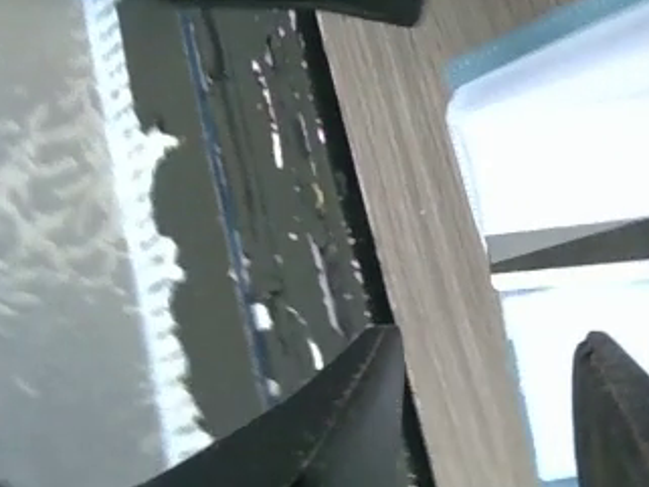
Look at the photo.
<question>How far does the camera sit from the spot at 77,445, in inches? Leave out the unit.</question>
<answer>18</answer>
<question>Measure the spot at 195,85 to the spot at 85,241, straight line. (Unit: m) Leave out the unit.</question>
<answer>0.10</answer>
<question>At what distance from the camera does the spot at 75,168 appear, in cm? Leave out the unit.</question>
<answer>46</answer>
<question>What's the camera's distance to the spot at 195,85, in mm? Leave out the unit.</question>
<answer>407</answer>
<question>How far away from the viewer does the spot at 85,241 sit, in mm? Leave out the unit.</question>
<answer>453</answer>
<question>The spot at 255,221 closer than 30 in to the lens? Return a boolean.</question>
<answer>true</answer>
